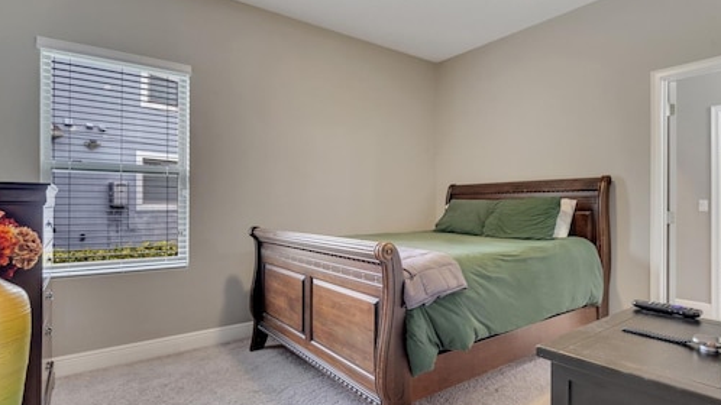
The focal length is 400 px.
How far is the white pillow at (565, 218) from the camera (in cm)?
312.3
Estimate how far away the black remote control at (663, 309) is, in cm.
124.2
